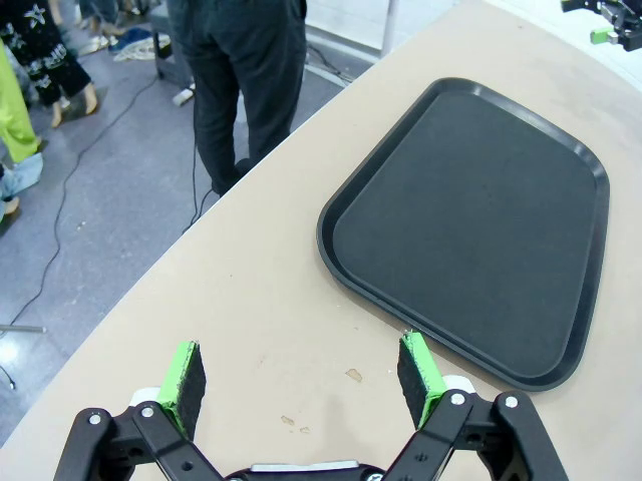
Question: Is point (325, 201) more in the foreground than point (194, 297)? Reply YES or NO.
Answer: NO

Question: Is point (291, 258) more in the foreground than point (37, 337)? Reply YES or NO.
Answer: YES

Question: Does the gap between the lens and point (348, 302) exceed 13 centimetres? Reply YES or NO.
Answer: YES

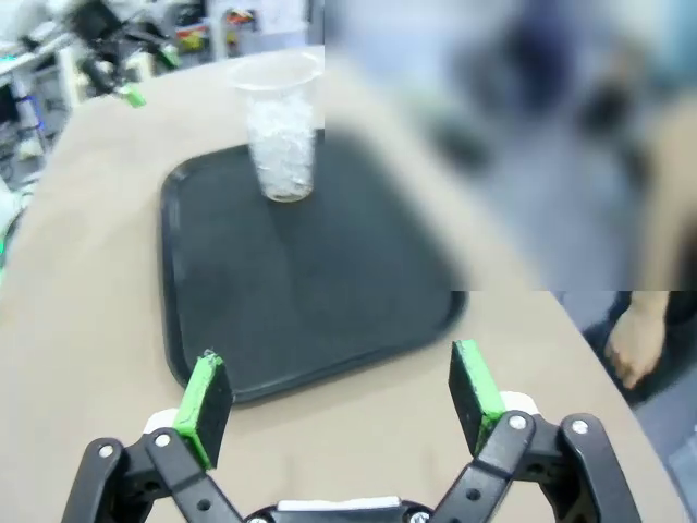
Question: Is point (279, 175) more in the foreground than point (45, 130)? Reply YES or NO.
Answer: YES

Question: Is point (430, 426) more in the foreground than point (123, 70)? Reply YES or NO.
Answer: YES

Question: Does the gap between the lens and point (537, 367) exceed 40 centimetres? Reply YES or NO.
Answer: NO

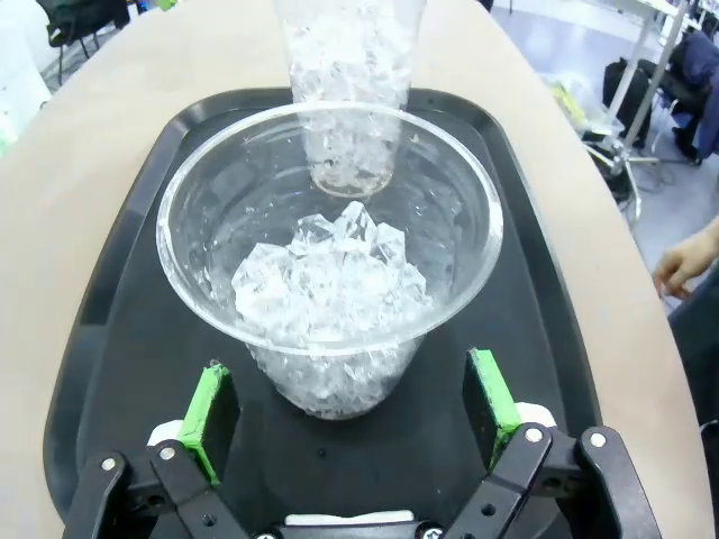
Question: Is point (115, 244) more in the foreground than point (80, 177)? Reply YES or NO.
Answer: YES

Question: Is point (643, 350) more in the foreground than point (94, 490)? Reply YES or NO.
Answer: NO

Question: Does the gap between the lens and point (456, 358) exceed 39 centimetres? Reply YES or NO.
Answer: NO

